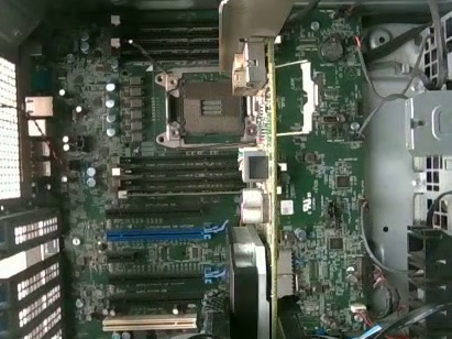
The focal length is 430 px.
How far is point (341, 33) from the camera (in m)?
0.41
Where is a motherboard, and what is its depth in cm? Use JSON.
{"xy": [165, 161], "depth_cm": 40.2}
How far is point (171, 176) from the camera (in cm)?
40.2
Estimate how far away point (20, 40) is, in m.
0.35
